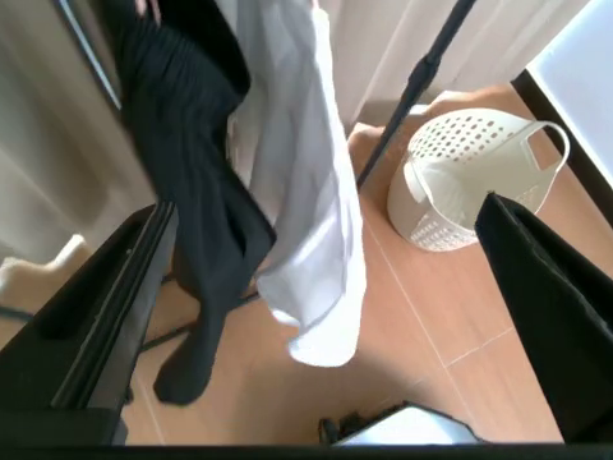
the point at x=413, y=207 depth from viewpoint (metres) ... 1.16
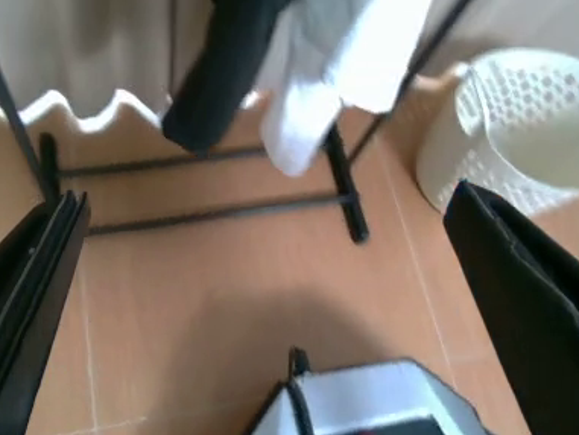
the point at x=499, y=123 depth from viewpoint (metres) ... 1.43
